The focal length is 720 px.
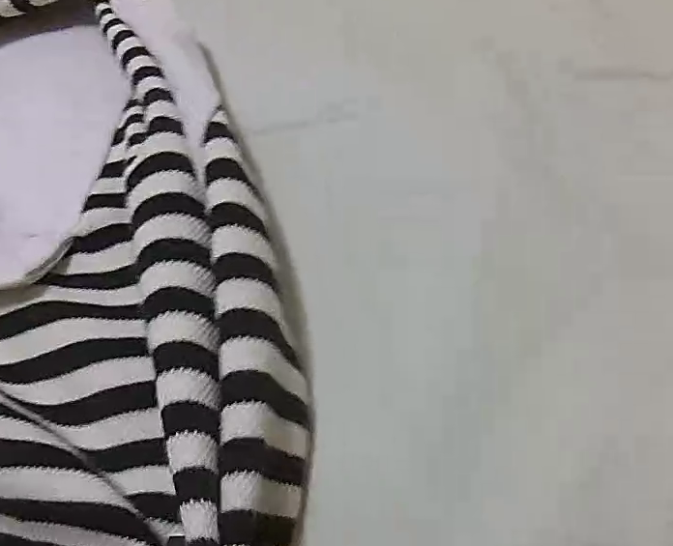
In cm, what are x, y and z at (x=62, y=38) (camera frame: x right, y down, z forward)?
(-11.5, -10.7, 29.0)

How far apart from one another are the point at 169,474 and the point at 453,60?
0.203 meters

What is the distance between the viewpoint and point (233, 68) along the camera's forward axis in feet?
0.917

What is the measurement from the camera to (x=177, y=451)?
15.8cm

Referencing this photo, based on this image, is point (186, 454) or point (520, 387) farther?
point (520, 387)

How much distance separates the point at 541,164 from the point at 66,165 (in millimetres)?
170

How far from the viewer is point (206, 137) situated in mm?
240

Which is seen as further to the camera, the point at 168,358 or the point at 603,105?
the point at 603,105

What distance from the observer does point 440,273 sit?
22.7 centimetres

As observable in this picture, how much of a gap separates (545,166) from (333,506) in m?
0.145

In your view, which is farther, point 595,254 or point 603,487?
point 595,254

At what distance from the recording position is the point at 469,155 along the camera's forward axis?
255 mm

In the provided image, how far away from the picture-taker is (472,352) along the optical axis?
212 millimetres

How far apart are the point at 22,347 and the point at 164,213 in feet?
0.195

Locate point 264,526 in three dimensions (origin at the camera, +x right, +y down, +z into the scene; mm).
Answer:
(-15, 54, 147)

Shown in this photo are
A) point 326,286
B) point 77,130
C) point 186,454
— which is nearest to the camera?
point 186,454

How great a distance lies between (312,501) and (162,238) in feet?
0.287

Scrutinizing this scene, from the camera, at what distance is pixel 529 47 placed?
29.3 centimetres

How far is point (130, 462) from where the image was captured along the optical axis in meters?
0.164

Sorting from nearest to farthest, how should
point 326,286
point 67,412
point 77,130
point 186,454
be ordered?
point 186,454, point 67,412, point 326,286, point 77,130

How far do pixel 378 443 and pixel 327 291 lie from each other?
51mm

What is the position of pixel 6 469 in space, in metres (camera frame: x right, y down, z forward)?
(-0.081, 0.047, 0.161)

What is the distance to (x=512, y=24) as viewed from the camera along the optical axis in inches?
11.86
